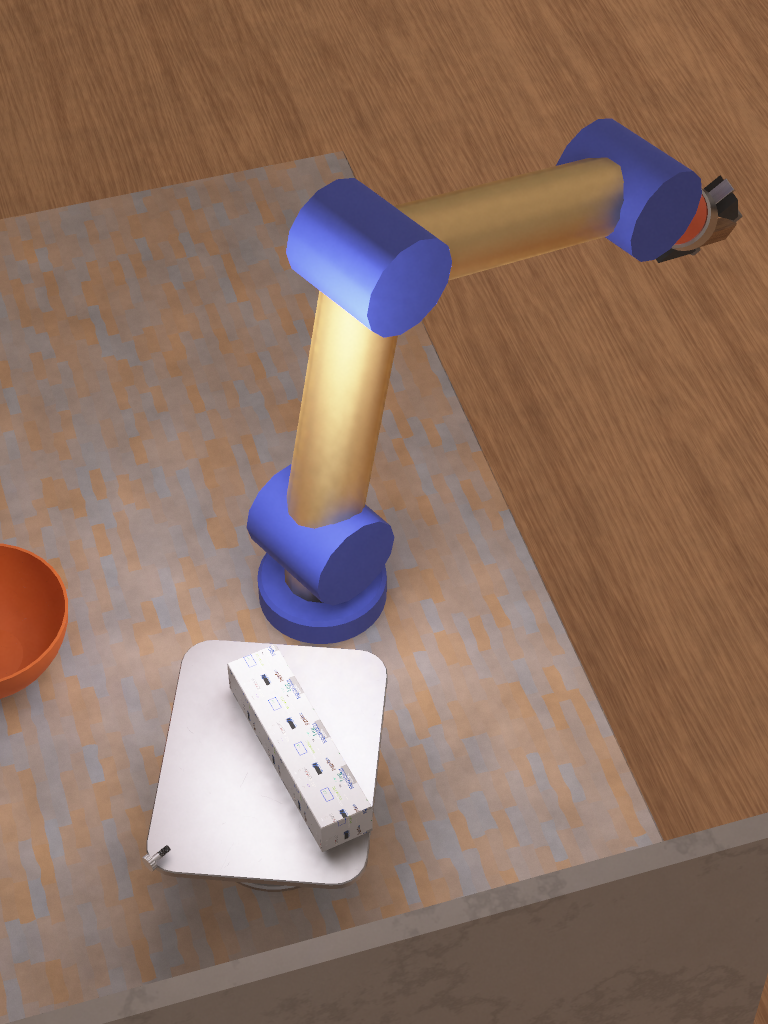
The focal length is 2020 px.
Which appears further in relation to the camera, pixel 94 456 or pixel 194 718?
pixel 94 456

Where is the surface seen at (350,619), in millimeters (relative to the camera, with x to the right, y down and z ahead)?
(-32, 104, 1944)

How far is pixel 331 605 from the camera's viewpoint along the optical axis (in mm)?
1952

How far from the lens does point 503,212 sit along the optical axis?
176.9cm

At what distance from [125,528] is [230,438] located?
0.529ft

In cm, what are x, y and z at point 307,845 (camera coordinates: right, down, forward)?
(-6.4, 27.8, 167.8)

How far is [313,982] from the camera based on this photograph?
56.40 inches

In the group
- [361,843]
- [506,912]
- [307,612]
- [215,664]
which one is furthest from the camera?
[307,612]

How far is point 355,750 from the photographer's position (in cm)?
174.0

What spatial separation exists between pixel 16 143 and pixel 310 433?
2.195 m

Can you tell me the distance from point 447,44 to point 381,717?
8.278ft

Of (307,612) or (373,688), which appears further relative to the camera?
(307,612)

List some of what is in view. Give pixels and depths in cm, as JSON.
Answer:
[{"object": "box", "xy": [300, 748], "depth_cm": 169.7}]

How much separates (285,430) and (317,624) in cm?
29.1

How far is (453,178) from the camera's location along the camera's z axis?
3.754 m

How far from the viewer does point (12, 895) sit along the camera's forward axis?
178.4cm

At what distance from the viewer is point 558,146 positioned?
12.513 feet

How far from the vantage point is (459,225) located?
68.42 inches
